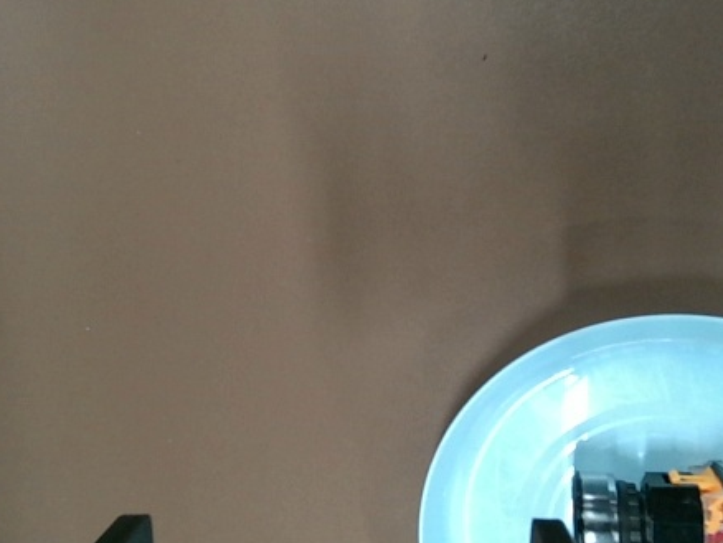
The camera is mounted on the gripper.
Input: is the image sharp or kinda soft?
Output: It's a bit soft and grainy.
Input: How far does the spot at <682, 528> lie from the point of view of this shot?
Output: About 204 millimetres
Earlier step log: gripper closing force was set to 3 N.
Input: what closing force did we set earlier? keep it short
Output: 3 N
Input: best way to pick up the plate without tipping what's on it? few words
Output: Grip the rim, keep it level
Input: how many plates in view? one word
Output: One
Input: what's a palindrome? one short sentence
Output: It's a word or phrase that reads the same forwards and backwards.
